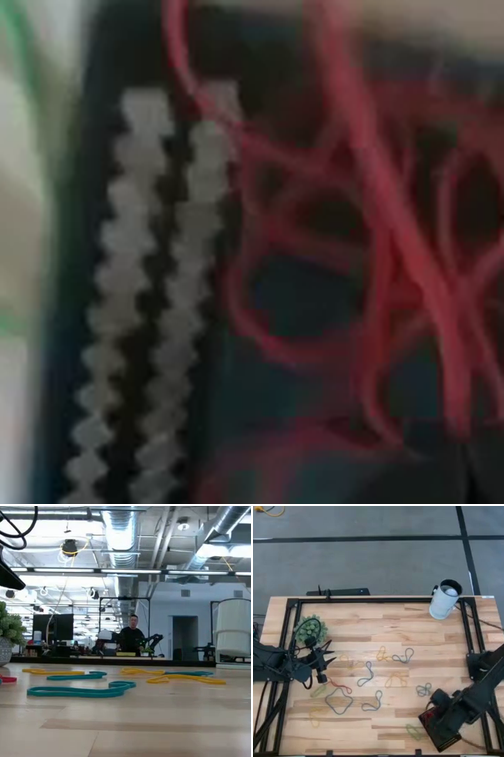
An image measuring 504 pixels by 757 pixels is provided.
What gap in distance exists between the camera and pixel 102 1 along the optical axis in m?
0.156

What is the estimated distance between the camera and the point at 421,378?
0.211 meters

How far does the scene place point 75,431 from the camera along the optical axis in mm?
184

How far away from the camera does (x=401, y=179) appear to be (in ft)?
0.647

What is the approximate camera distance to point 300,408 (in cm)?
21.9

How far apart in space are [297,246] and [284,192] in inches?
0.43

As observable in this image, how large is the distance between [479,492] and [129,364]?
4.50 inches

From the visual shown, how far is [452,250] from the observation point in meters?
0.201

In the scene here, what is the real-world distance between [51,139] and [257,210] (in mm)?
46

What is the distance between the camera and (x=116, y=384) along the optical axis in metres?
0.191

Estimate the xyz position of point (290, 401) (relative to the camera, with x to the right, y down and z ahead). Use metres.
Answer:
(0.008, 0.030, 0.220)

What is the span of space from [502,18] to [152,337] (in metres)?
0.085

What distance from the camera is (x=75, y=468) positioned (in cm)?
18.6

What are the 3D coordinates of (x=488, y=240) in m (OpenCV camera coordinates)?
(0.044, -0.002, 0.199)

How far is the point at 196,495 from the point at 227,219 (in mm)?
60

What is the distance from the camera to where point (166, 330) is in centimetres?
20.2

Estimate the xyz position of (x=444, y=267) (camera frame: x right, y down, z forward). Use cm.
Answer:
(3.6, 0.3, 20.3)
